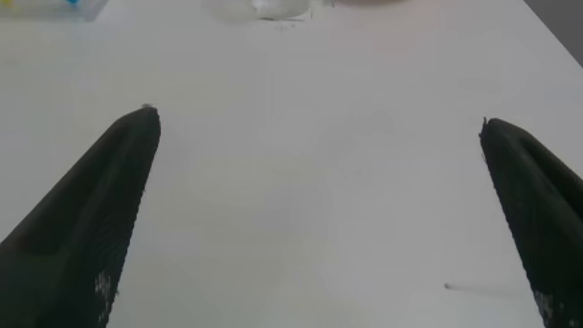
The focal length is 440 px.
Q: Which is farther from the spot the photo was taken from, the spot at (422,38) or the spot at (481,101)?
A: spot at (422,38)
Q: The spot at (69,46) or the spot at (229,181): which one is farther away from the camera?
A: spot at (69,46)
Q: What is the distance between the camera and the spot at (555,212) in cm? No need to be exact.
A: 9
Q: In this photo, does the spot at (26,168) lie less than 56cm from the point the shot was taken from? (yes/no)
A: yes
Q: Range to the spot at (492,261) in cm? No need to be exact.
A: 26
